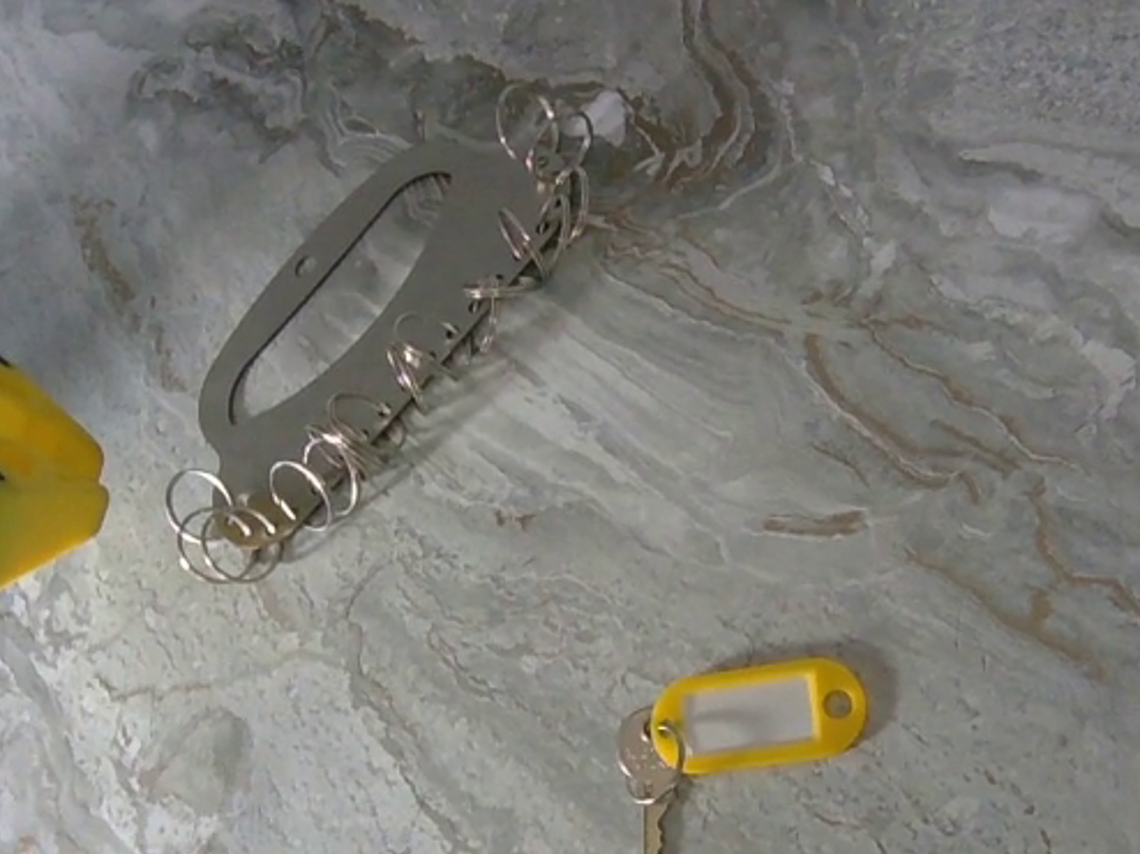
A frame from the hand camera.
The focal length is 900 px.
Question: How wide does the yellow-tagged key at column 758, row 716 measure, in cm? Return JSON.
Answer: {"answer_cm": 2}

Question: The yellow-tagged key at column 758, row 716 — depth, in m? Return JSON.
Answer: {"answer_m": 0.20}

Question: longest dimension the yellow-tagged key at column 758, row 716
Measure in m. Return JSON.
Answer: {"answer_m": 0.05}

